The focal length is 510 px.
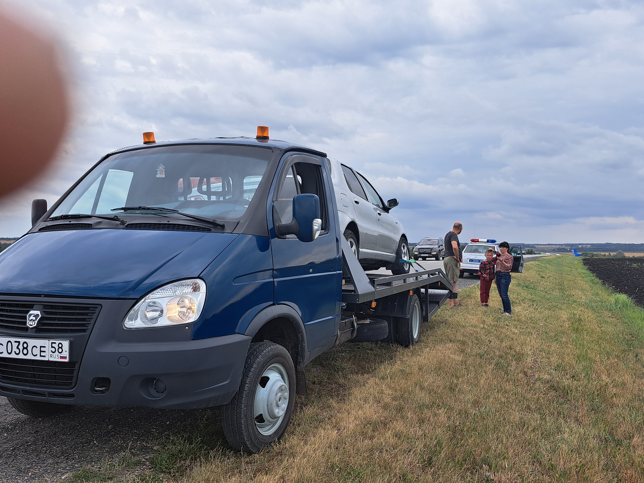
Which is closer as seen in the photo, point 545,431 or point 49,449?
point 49,449

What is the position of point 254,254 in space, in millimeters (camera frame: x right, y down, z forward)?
(-450, 89, 3428)

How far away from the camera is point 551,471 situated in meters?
3.53

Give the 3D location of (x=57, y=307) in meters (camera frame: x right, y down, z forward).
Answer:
(-1.52, 0.38, 2.98)

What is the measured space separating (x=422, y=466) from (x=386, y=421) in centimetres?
74

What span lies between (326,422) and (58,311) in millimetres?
2175

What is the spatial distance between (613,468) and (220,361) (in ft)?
9.67

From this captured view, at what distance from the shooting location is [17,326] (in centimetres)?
304

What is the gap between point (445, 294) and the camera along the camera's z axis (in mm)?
9205

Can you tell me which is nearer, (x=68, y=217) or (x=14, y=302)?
(x=14, y=302)

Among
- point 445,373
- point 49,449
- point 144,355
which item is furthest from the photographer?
point 445,373

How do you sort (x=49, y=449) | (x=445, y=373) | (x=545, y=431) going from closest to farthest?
(x=49, y=449)
(x=545, y=431)
(x=445, y=373)

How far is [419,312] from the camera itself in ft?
25.5

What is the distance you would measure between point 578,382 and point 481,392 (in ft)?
4.98

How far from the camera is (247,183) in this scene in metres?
3.87

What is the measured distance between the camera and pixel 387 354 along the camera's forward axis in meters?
6.65

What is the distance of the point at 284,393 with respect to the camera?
3.73 metres

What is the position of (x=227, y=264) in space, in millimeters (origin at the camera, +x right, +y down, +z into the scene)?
(-584, 140, 3177)

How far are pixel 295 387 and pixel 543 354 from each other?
15.1 feet

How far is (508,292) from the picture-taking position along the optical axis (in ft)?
52.1

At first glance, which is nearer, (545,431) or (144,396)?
(144,396)

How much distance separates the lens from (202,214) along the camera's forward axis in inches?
142

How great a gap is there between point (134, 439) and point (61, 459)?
0.49 meters
